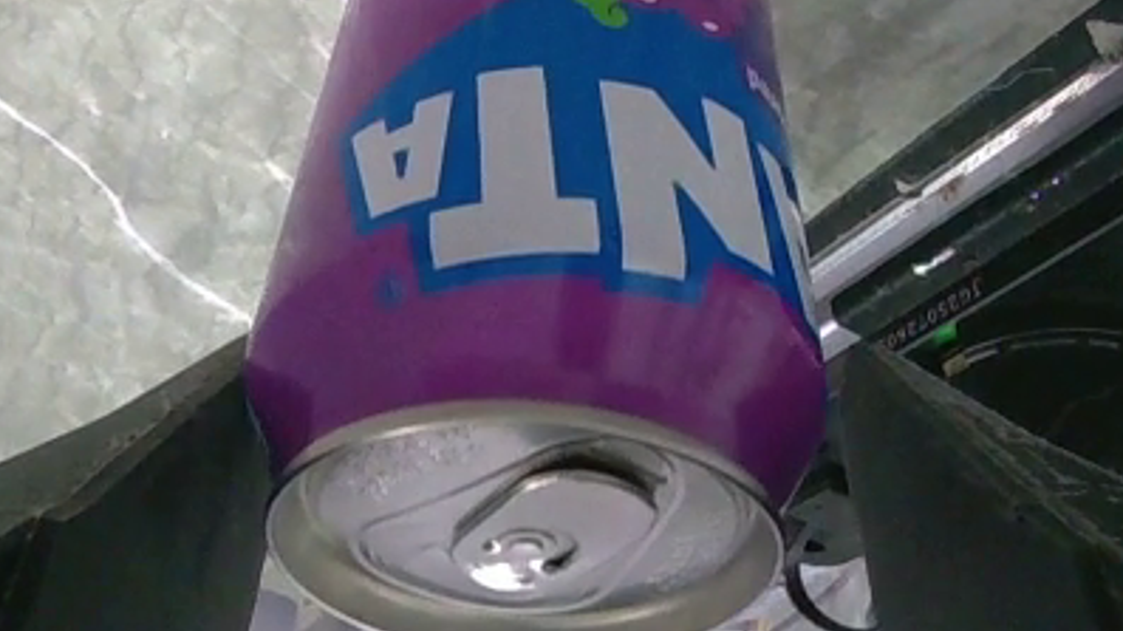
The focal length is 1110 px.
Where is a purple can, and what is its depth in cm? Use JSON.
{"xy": [536, 369], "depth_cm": 10.4}
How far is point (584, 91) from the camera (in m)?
0.122
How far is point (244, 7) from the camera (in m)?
0.207
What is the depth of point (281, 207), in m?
0.247
